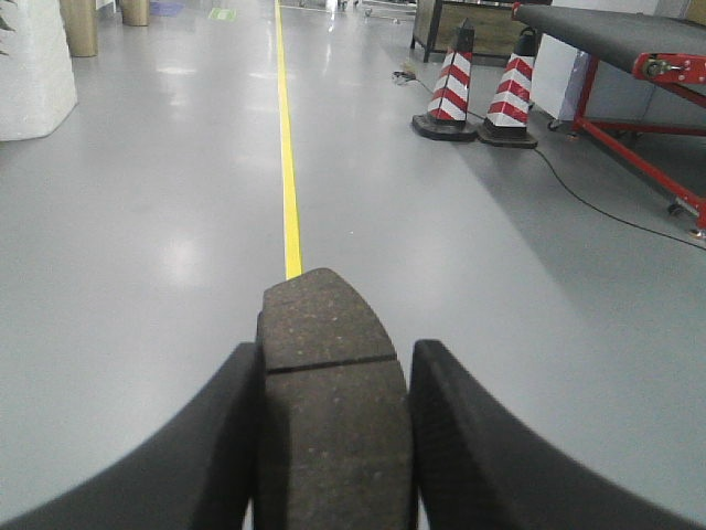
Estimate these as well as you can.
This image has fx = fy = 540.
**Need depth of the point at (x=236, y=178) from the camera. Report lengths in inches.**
about 99.5 inches

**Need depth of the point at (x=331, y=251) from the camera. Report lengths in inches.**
about 81.3 inches

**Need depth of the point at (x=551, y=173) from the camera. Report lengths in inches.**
about 117.9 inches

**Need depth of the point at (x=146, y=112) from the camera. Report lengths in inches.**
about 125.6 inches

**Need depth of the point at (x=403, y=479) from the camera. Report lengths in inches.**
about 4.4 inches

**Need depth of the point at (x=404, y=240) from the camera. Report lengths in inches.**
about 86.4 inches

